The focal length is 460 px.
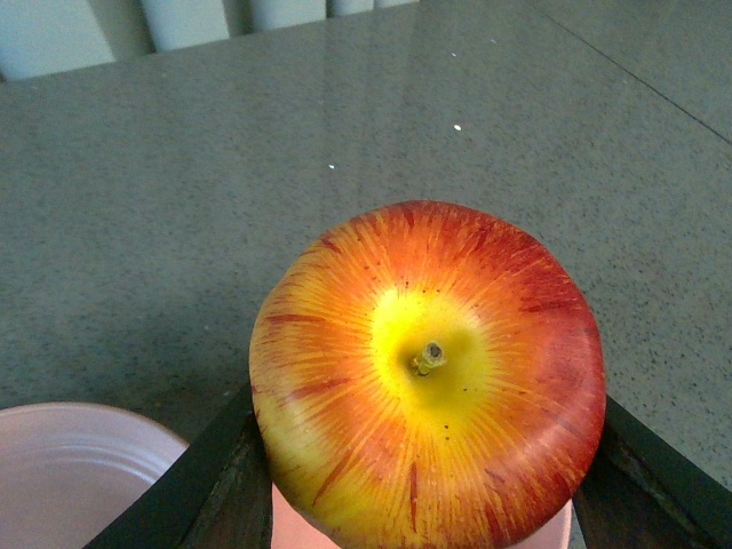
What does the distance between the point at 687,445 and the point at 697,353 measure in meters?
0.065

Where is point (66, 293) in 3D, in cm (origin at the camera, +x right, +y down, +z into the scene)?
(-18.0, 0.7, 27.2)

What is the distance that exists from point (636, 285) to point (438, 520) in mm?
306

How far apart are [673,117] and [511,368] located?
1.621ft

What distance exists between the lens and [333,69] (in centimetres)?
44.6

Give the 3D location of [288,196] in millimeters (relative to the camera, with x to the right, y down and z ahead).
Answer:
(-57, -63, 338)

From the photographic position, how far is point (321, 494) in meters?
0.070

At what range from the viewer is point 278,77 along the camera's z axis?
0.430 metres

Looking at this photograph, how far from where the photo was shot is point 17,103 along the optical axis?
0.373 m

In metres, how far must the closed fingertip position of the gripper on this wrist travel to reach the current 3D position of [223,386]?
0.173

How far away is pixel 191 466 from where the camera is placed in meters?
0.068

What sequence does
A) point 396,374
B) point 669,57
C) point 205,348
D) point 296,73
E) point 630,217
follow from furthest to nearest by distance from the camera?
point 669,57 → point 296,73 → point 630,217 → point 205,348 → point 396,374

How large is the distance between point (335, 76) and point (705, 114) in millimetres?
369

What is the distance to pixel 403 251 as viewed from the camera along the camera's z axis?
0.081m

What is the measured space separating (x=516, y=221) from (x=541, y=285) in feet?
0.913

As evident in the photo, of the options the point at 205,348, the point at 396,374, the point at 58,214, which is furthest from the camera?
the point at 58,214

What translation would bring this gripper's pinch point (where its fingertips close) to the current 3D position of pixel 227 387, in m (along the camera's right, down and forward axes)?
(-0.084, 0.036, 0.145)

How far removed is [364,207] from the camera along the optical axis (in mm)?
337

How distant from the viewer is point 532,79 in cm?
46.3

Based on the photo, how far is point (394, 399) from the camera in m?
0.074

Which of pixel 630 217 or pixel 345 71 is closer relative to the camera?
pixel 630 217

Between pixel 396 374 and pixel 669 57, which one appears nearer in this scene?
pixel 396 374

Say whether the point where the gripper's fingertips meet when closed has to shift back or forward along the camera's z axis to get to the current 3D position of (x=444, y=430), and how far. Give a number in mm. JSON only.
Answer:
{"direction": "back", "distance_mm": 31}

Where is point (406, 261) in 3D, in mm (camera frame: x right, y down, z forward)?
(7, -3, 80)

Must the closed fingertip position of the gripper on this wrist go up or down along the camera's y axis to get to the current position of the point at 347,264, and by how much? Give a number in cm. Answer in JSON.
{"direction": "up", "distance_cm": 2.4}

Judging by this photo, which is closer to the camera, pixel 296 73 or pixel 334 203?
pixel 334 203

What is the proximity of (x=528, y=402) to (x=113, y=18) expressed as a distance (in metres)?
0.494
